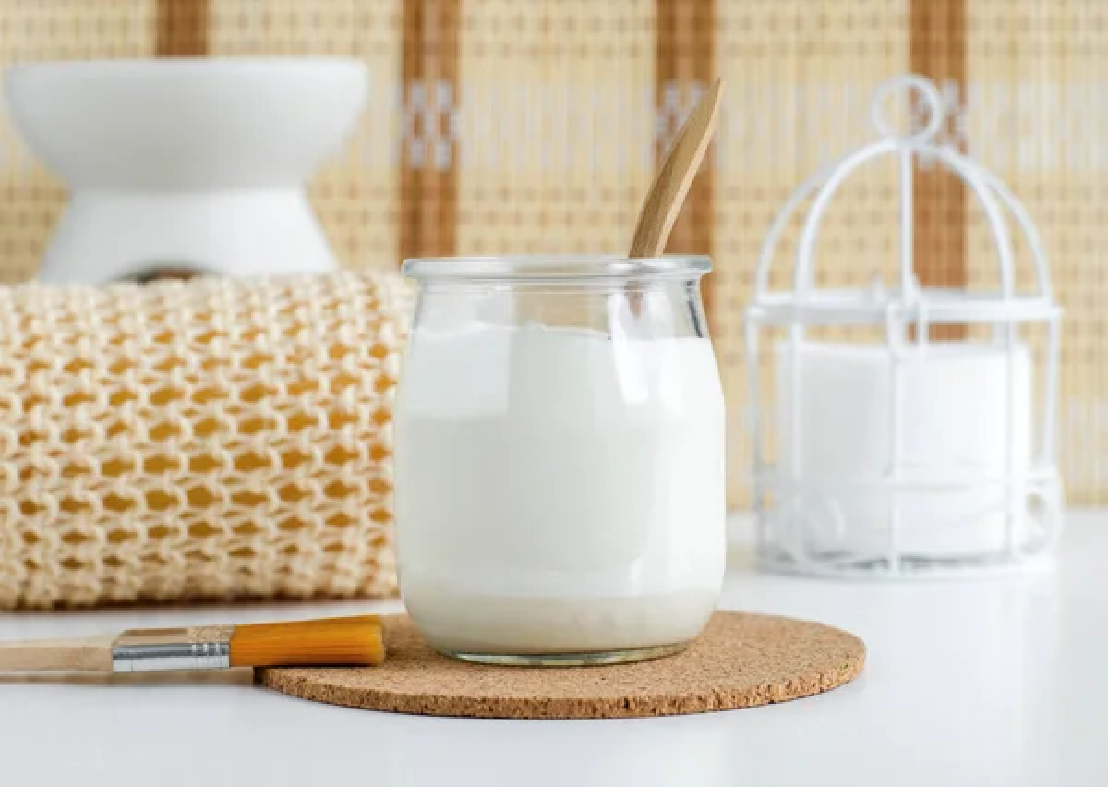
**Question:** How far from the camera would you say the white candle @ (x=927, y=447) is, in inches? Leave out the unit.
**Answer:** 27.2

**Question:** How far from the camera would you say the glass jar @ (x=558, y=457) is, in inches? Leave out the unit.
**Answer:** 20.6

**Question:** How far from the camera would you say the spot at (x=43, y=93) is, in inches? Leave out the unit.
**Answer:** 30.6

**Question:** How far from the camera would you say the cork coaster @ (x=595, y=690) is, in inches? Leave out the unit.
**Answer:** 20.0

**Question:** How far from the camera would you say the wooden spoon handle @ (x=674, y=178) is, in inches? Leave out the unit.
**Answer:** 21.2

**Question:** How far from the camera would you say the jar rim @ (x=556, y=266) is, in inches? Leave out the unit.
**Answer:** 20.8

